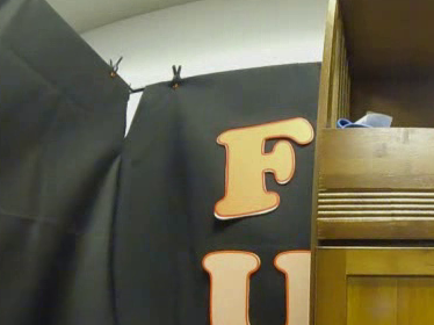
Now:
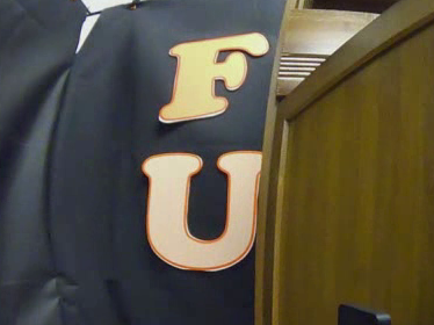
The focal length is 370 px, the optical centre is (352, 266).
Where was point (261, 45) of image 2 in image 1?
[306, 133]
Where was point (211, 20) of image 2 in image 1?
[255, 101]
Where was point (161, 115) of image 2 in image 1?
[216, 211]
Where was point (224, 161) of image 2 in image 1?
[281, 261]
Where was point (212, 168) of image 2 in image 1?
[270, 267]
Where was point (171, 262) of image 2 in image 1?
out of view
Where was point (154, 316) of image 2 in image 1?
out of view
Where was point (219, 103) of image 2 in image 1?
[271, 199]
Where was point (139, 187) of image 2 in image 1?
[201, 282]
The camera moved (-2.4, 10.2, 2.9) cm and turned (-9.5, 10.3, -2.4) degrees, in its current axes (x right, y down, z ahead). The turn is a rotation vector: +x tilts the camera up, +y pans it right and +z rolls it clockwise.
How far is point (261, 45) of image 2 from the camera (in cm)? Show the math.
Match in image 1: (306, 133)
Lens distortion: too large to triangulate
Estimated depth ~ 83.2 cm
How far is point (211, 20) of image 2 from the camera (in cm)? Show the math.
Match in image 1: (255, 101)
Lens distortion: too large to triangulate
Estimated depth ~ 81.9 cm
